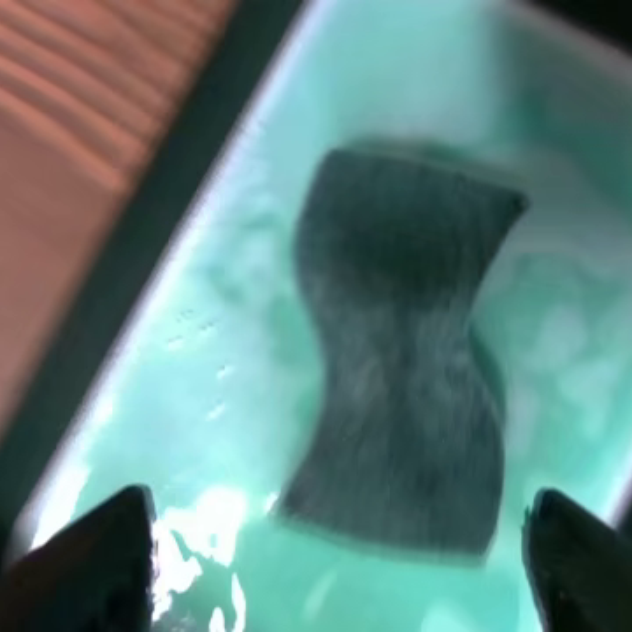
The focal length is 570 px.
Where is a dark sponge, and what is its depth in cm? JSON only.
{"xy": [409, 395], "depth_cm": 16.2}
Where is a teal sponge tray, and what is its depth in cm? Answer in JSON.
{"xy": [215, 264], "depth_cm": 19.3}
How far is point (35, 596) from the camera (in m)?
0.061
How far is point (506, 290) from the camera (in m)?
0.193
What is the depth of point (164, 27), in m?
0.201
